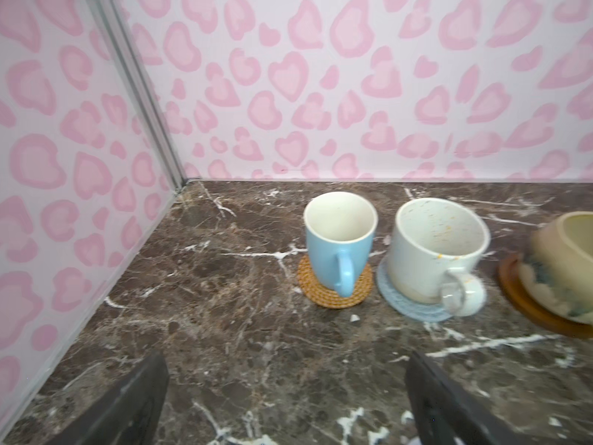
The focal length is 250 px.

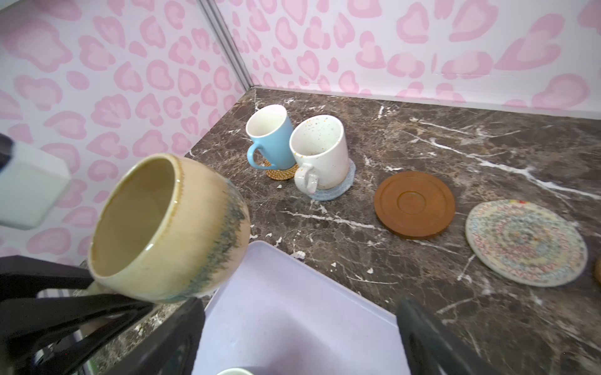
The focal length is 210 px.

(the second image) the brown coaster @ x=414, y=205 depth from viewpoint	12.6 inches
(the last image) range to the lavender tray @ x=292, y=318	11.6 inches
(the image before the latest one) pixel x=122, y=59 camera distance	17.2 inches
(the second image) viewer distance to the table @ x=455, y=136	14.7 inches
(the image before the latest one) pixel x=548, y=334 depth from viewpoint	11.6 inches
